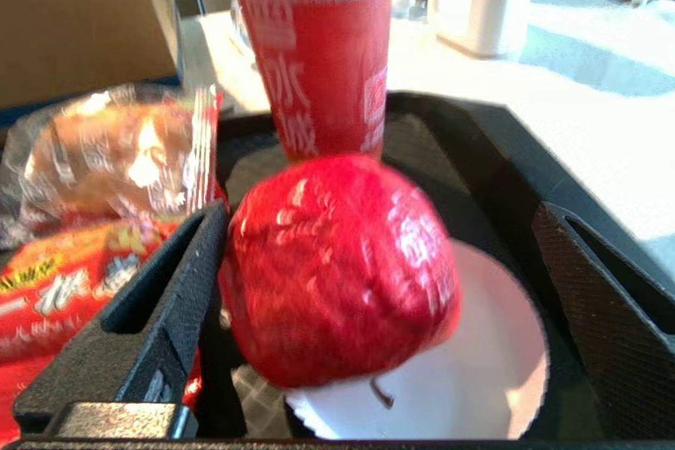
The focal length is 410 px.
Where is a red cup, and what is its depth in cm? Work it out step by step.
Position in the image: (324, 75)
Edge pixels: (262, 80), (386, 80)
Size in the image = 386 - 262 = 124 px
Physical size ≈ 6.2 cm
Distance = focal length · physical size / size in the image = 410 · 6.2 / 124 = 20.5 cm
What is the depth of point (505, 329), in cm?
16.5
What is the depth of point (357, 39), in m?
0.181
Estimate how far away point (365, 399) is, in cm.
14.6
